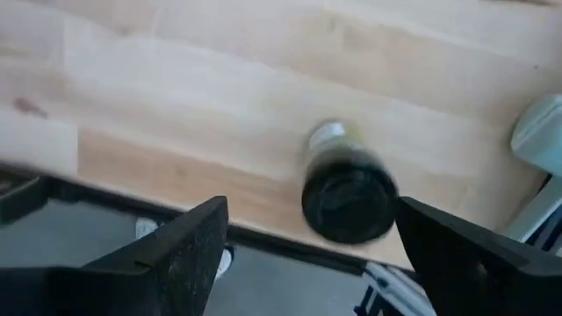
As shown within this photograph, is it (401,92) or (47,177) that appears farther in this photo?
(47,177)

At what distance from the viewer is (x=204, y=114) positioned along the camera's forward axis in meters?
0.23

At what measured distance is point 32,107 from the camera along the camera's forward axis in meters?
0.24

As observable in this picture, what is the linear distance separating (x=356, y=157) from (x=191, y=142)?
0.15 meters

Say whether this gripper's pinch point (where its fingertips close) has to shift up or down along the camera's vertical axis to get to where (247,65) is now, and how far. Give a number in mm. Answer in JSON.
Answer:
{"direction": "up", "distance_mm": 90}

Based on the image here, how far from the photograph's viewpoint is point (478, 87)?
0.682 ft

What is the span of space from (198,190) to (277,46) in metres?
0.14

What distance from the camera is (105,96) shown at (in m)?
0.23

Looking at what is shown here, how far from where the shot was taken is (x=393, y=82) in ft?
0.69

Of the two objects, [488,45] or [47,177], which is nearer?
[488,45]

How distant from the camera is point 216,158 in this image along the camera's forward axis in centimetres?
24.3

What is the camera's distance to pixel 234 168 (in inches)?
9.60

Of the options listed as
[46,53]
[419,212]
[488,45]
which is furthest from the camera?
[46,53]

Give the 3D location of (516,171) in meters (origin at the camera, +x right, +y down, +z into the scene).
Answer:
(0.183, 0.010, 0.225)

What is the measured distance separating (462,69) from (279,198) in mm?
172

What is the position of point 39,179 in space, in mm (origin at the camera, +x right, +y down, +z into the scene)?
(-212, 17, 241)

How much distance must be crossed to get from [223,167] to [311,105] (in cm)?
9.1

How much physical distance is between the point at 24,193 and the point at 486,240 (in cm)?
30.9

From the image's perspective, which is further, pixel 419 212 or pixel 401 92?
pixel 401 92

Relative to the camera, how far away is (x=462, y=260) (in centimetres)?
7.2

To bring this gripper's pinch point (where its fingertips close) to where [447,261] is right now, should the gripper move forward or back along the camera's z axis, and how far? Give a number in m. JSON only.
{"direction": "back", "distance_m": 0.032}

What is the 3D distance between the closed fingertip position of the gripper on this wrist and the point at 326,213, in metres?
0.03

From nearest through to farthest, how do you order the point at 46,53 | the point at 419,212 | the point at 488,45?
the point at 419,212, the point at 488,45, the point at 46,53

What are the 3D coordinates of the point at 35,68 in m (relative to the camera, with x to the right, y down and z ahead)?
(-0.207, -0.074, 0.231)

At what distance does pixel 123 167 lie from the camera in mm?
252

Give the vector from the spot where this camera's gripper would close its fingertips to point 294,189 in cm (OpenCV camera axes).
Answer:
(-0.4, 0.7, 13.6)

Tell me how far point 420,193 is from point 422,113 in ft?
0.22
